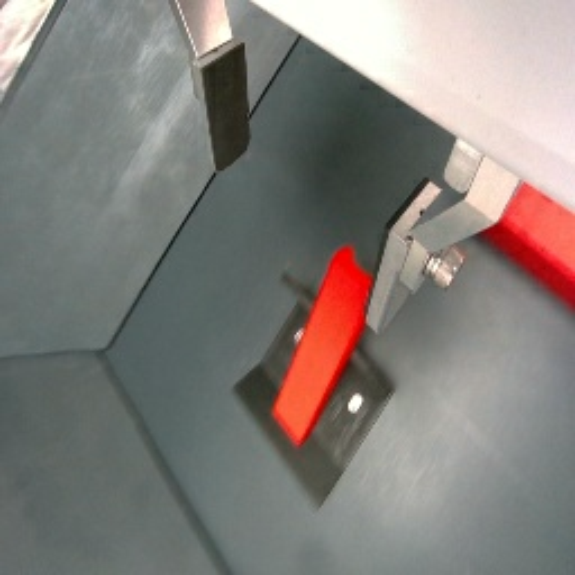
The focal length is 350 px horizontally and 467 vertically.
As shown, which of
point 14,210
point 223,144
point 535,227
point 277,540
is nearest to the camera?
point 223,144

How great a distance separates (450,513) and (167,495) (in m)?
0.292

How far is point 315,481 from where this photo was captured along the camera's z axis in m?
0.326

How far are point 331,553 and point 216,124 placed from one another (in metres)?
0.322

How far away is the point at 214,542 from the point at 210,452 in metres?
0.071

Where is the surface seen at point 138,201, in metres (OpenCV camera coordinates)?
(-0.175, -0.079, 0.427)

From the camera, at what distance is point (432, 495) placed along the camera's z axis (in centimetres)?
31.9

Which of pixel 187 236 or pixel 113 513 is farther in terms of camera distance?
pixel 187 236

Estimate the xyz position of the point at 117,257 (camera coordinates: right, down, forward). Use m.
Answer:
(-0.204, -0.028, 0.437)

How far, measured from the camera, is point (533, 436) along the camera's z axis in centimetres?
30.0

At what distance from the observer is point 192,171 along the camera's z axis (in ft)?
1.424

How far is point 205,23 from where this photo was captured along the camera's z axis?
5.30 inches

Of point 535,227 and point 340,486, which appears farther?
point 340,486

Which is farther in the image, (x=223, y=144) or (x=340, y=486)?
(x=340, y=486)

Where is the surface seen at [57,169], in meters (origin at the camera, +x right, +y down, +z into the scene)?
(-0.258, -0.102, 0.401)

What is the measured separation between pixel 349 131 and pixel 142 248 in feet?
0.896

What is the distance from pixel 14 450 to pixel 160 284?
208 millimetres

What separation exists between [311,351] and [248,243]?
0.156 metres

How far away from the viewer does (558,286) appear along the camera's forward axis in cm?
29.4

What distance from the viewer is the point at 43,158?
0.396 metres

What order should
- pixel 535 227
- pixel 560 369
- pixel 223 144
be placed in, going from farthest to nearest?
pixel 560 369, pixel 535 227, pixel 223 144

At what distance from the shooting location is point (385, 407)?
0.343 metres

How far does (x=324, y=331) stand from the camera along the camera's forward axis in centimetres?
28.6
